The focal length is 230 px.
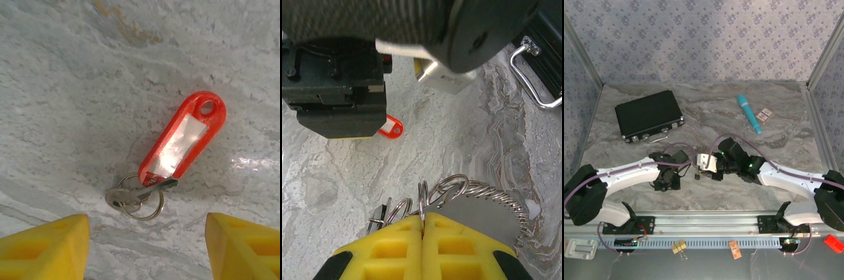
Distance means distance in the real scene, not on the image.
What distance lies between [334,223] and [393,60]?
20.5cm

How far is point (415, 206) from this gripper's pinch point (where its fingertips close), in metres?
0.129

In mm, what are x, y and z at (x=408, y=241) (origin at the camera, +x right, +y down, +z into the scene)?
(-4, 31, 70)

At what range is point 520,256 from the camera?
22.1 centimetres

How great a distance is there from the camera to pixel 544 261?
22.5 centimetres

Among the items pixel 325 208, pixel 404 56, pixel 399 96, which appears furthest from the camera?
pixel 404 56

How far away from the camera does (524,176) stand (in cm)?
26.5

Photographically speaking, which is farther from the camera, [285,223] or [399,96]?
[399,96]

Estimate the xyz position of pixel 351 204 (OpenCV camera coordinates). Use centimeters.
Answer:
(-6.4, 5.8, 20.5)

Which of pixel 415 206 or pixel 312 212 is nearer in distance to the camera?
pixel 312 212

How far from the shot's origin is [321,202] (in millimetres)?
200

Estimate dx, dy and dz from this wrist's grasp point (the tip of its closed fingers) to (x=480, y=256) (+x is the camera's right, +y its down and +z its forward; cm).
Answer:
(1.5, -0.4, -3.2)

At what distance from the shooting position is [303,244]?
0.598ft

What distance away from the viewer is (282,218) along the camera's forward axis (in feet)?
0.614

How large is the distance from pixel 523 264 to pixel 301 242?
0.665 feet

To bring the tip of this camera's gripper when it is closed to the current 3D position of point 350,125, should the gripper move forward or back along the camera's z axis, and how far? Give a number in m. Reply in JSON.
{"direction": "forward", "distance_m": 0.068}

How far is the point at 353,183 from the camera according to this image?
21.4 cm

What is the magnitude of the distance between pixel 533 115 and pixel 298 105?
0.942ft

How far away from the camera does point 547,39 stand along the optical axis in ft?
1.038

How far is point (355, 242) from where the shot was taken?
0.229ft

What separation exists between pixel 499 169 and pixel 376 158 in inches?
5.47

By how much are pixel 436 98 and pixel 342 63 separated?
169 millimetres

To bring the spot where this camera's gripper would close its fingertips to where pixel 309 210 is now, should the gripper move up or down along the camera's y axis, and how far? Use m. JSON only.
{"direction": "down", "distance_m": 0.025}

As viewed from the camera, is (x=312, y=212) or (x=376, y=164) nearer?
(x=312, y=212)

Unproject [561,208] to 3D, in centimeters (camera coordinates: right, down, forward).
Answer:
(15.8, 7.7, 25.7)

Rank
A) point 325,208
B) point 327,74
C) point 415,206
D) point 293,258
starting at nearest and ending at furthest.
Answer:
1. point 327,74
2. point 293,258
3. point 325,208
4. point 415,206

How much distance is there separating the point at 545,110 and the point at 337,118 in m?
0.288
